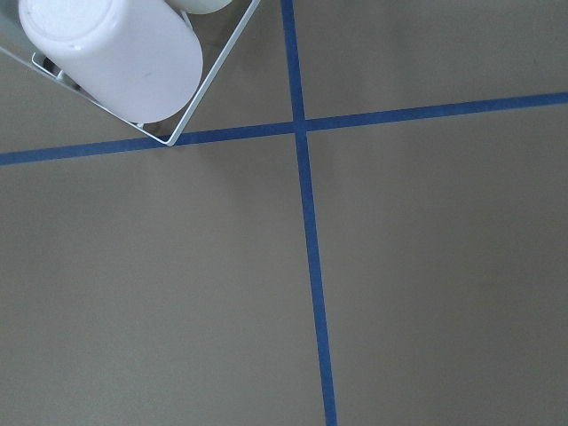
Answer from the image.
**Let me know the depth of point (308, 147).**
13.8 in or so.

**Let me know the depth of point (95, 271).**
13.9 in or so.

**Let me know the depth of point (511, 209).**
13.9 in or so.

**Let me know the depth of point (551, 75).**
13.7 in or so.

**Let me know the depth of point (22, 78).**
13.7 in or so.

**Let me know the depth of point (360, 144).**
13.8 in or so.

